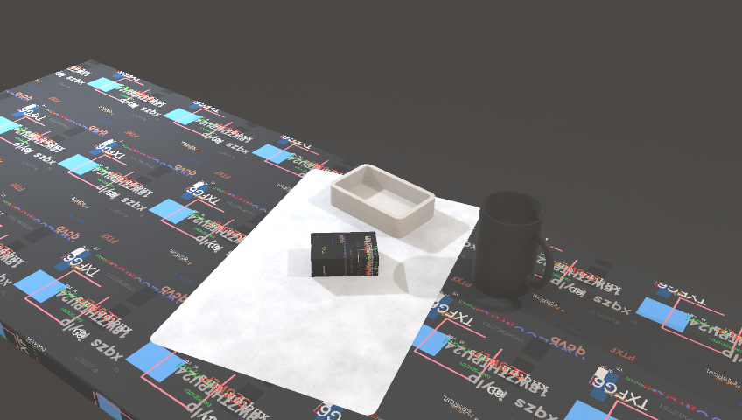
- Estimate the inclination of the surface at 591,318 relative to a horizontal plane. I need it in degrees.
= 0
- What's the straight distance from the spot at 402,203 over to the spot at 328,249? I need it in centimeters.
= 18.5
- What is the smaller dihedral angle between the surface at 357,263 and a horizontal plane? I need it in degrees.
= 90
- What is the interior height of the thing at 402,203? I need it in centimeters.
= 2.7
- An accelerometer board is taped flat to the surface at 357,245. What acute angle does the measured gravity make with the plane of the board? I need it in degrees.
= 90
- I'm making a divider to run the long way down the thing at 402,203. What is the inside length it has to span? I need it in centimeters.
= 12.7
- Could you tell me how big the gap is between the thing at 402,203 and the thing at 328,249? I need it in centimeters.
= 3.9
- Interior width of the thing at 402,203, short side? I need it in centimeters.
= 7.4
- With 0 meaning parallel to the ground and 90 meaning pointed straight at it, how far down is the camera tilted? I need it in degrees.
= 34
